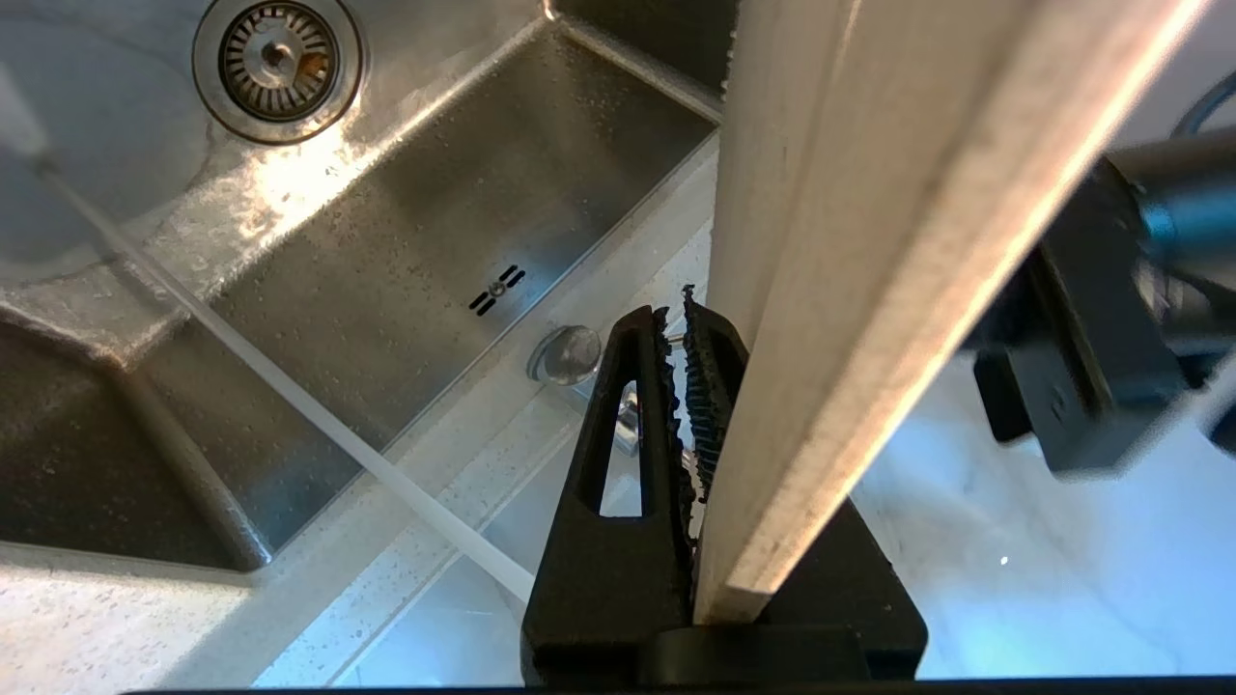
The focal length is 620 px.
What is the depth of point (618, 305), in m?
0.565
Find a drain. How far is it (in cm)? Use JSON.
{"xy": [276, 49], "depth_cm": 42.4}
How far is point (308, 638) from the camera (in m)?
0.477
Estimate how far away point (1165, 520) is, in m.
0.485
